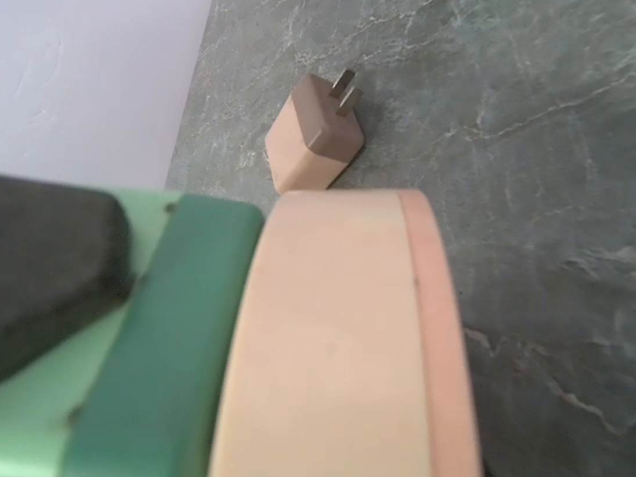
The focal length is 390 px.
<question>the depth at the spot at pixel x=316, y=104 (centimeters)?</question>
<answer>16.0</answer>
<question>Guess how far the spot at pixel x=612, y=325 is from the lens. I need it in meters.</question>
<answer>0.096</answer>
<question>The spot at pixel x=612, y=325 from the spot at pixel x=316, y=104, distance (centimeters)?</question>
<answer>12.2</answer>
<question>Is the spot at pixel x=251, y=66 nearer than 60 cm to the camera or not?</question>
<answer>Yes</answer>
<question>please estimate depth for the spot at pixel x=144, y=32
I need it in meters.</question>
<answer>0.415</answer>
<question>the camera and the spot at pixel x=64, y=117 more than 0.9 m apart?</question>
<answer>No</answer>
